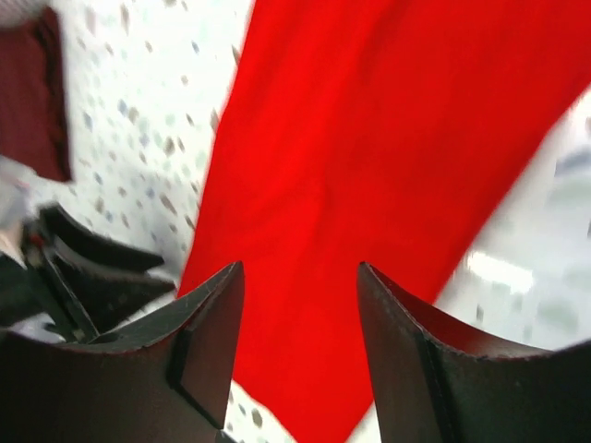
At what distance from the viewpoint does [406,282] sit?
0.23 metres

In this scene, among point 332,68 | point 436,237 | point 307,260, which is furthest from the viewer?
point 307,260

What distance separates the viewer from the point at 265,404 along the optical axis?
34.3 cm

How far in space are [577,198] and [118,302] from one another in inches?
13.82

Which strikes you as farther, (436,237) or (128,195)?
(128,195)

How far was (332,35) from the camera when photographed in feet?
0.76

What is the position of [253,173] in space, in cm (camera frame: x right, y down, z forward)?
(-4.0, -4.3, 29.7)

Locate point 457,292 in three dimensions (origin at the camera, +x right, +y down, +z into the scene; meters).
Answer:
(0.094, 0.040, 0.221)

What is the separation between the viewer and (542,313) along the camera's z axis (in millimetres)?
195

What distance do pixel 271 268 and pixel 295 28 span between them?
0.596ft

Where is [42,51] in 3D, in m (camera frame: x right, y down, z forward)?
(-0.328, -0.221, 0.451)

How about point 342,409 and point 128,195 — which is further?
point 128,195

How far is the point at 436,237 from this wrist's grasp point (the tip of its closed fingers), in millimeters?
104

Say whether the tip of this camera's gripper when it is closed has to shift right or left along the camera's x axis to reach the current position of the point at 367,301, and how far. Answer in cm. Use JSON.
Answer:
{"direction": "right", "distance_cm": 2.4}

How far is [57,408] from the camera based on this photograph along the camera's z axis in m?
0.04

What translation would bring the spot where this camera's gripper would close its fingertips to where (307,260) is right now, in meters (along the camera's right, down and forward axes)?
(0.005, 0.008, 0.131)

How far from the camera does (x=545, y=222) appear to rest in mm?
187

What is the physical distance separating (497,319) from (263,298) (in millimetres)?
182

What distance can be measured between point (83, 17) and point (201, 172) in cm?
26.8

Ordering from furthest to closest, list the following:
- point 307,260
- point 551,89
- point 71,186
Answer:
point 71,186 → point 307,260 → point 551,89

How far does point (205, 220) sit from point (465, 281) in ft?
0.77

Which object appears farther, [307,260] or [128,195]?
[128,195]

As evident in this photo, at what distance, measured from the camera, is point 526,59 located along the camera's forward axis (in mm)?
169

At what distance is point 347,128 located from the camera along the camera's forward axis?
23.6cm

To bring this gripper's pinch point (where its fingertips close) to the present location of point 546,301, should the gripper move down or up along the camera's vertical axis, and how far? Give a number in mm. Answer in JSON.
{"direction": "down", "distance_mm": 22}

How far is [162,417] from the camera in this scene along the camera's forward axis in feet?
0.22

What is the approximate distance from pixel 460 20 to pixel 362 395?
0.828 ft
